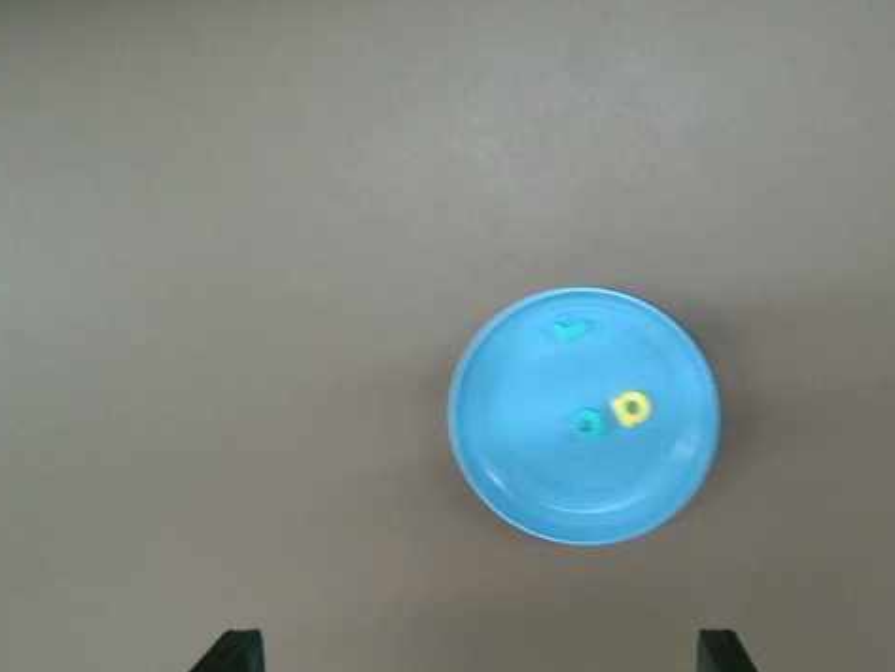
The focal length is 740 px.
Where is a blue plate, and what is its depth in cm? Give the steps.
Location: (585, 417)
Edges: (449, 416), (719, 416)
Size in the image = 719 − 449 = 270 px
Physical size ≈ 19.9 cm
Depth = focal length × physical size ÷ size in the image = 740 × 19.9 ÷ 270 = 54.5 cm
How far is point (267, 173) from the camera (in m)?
0.546
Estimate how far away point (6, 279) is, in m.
0.579
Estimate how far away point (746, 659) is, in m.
0.134
